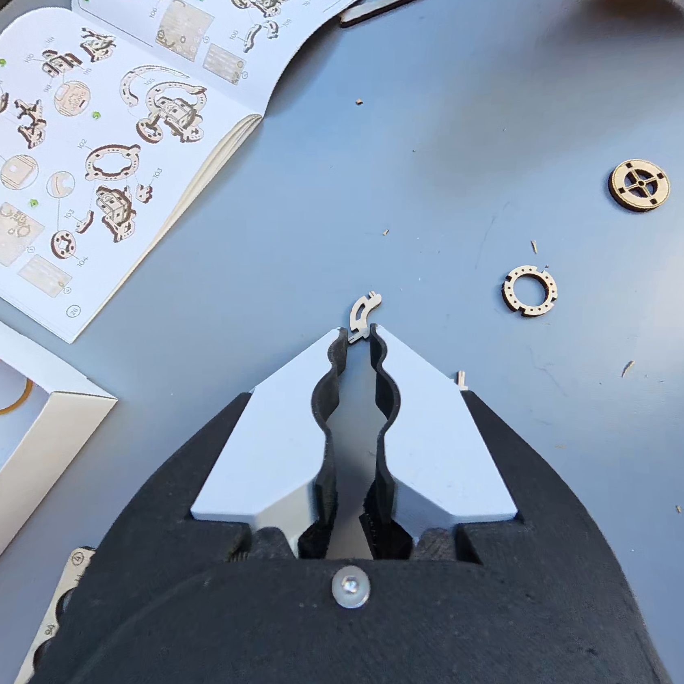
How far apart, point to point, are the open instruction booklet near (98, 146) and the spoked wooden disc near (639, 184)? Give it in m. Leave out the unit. 0.283
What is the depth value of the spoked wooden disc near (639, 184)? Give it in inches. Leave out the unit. 6.6
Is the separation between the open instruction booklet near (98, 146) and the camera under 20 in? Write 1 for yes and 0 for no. 1
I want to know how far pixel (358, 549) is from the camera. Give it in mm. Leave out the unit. 132
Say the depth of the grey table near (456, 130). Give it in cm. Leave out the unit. 18.5
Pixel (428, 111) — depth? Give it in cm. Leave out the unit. 18.9
